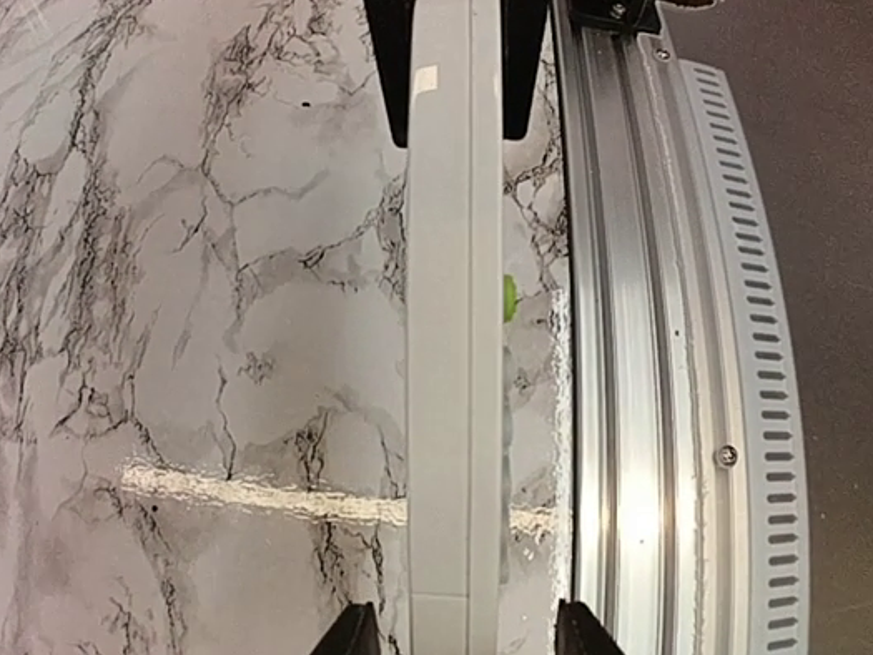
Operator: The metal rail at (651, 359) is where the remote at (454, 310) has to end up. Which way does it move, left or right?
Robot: Right
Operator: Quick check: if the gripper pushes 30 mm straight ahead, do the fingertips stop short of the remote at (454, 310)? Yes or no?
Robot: No
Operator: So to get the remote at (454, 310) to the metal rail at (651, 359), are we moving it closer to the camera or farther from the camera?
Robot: Farther
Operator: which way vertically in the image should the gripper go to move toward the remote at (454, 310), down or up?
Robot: Up
